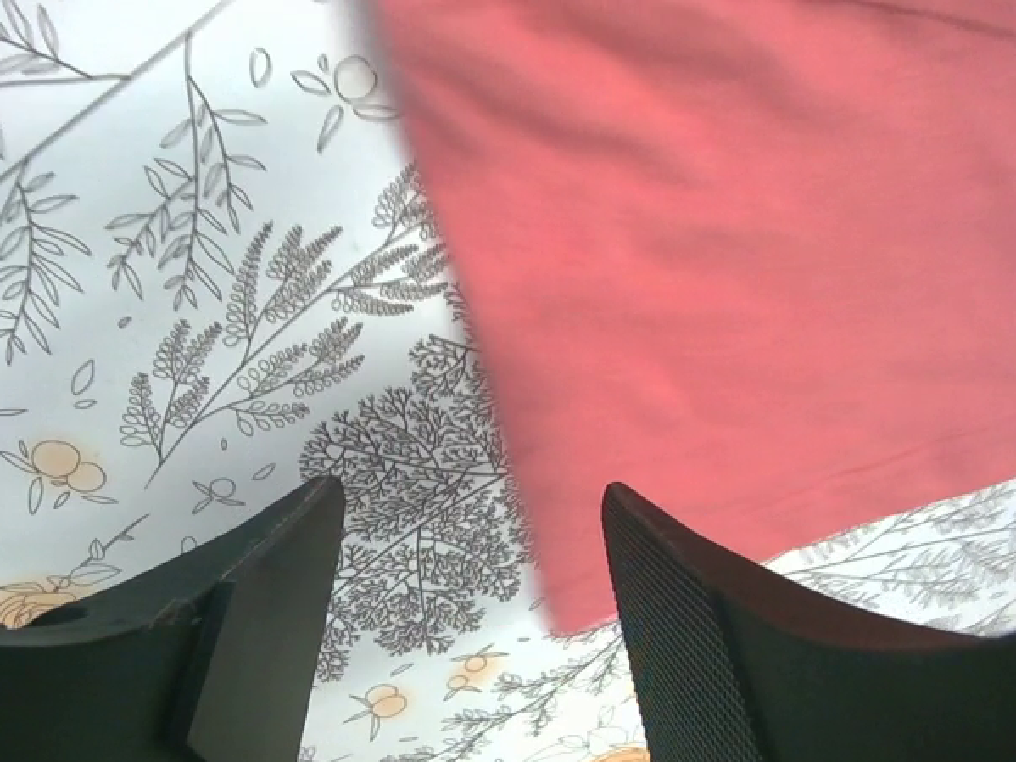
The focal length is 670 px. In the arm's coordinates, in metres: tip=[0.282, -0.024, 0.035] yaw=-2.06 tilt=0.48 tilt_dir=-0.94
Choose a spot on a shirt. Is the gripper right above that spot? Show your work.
Shirt: pixel (708, 255)
Spot straight below the gripper: (448, 445)
Gap right in the image ≈ 0.064 m
Gap up in the image ≈ 0.045 m
Image right, in the arm's axes = (cos(yaw), sin(yaw)) = (cos(-2.06), sin(-2.06)) = (-0.470, -0.883)
Image up, in the arm's axes = (-sin(yaw), cos(yaw)) = (0.883, -0.470)
Move = gap right · image right + gap up · image up = 0.064 · (-0.470, -0.883) + 0.045 · (0.883, -0.470) = (0.010, -0.078) m
Goal = tip + move = (0.282, -0.024) + (0.010, -0.078) = (0.292, -0.102) m
Distance to move = √(0.010² + (-0.078)²) = 0.079 m
Lined up (within 0.02 m)? 0.079 ≥ 0.02, so no
